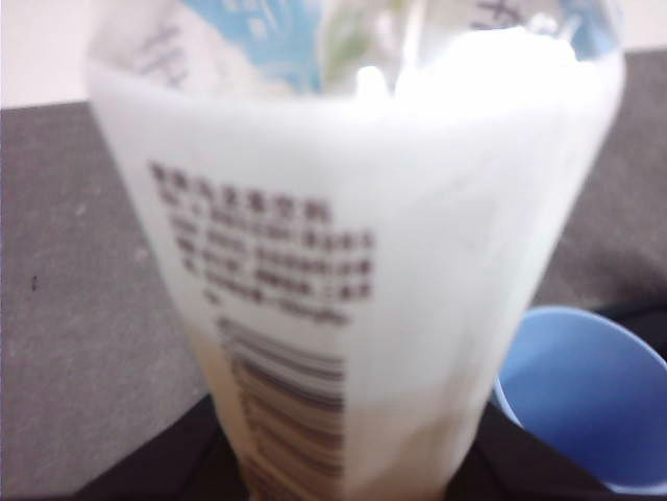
The spot at (567, 243) appears at a camera distance of 17.2 in.
As for the spot at (472, 415) and the spot at (134, 437), the farther away is the spot at (134, 437).
The estimated depth of the spot at (430, 34) from the camera is 4.8 in.
The distance from the camera to the spot at (569, 478) is 2.7 in.
The camera is separated from the spot at (131, 126) by 1.9 in.
The 3D distance between the spot at (569, 478) and the spot at (567, 243) comes to 16.1 in.
